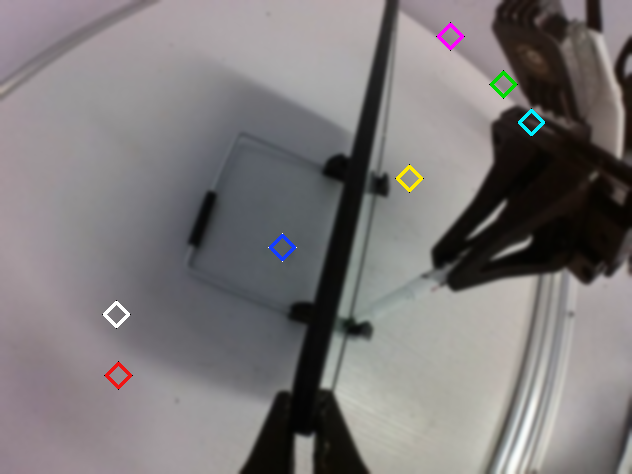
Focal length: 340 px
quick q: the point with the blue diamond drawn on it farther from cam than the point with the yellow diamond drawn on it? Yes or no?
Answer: No
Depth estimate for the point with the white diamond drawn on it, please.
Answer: 23.9 centimetres
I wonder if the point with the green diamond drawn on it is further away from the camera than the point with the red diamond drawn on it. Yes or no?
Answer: Yes
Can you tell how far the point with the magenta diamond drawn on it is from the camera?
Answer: 59.7 centimetres
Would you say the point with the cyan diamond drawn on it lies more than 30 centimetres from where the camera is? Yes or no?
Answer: No
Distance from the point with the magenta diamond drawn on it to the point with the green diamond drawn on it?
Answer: 16.0 centimetres
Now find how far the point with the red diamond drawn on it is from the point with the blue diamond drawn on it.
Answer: 18.4 centimetres
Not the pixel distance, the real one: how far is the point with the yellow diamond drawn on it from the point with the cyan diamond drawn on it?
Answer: 24.5 centimetres
